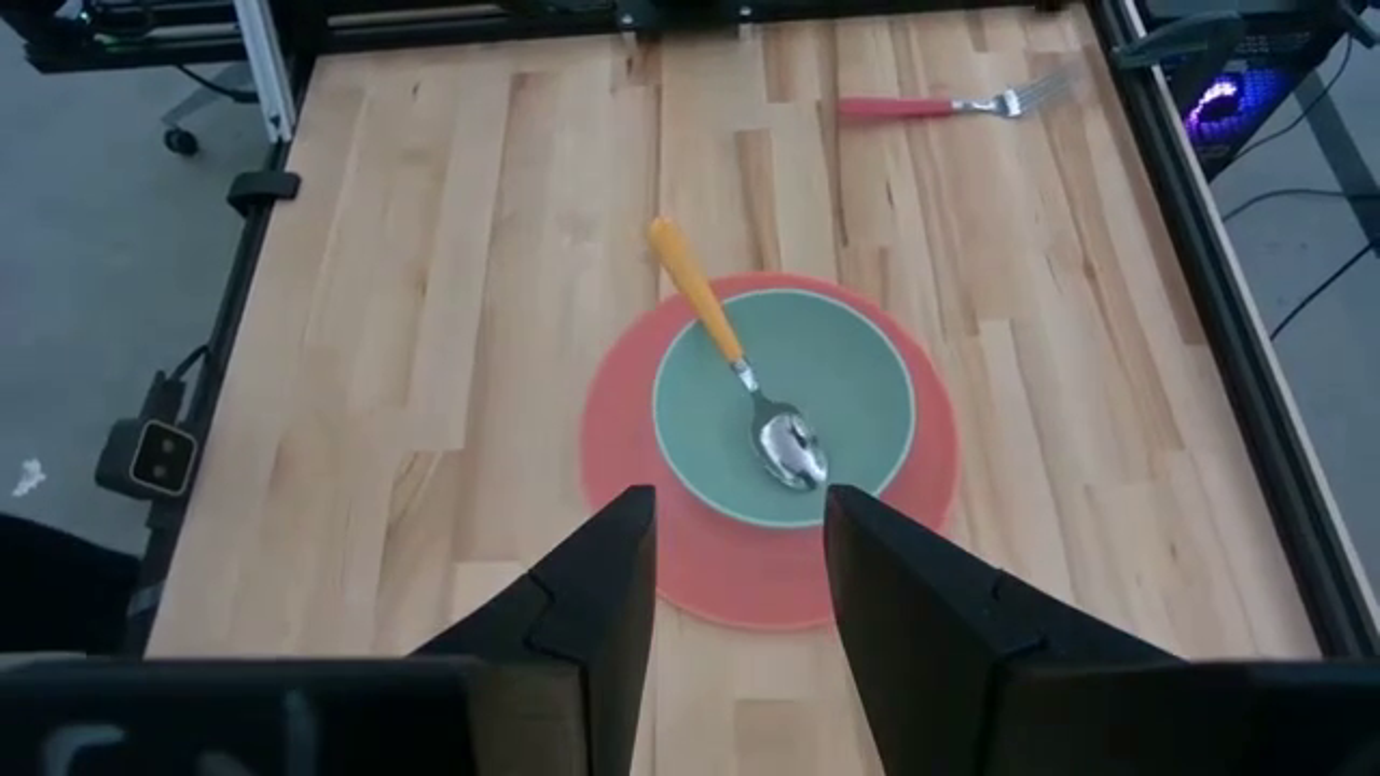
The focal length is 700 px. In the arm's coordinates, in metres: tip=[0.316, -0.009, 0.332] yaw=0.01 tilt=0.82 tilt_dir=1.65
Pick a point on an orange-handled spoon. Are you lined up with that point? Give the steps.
Orange-handled spoon: pixel (742, 378)
Going straight down, the gripper lands at: (746, 674)
Offset right in the image ≈ 0.004 m
Offset up in the image ≈ 0.173 m
Image right, in the arm's axes = (cos(yaw), sin(yaw)) = (cos(0.01), sin(0.01)) = (1.000, 0.010)
Image up, in the arm's axes = (-sin(yaw), cos(yaw)) = (-0.010, 1.000)
Move = offset right · image right + offset up · image up = 0.004 · (1.000, 0.010) + 0.173 · (-0.010, 1.000) = (0.002, 0.173) m
New position = tip + move = (0.316, -0.009) + (0.002, 0.173) = (0.318, 0.164) m
Distance to move = √(0.002² + 0.173²) = 0.173 m
Lined up (within 0.02 m)? 0.173 ≥ 0.02, so no
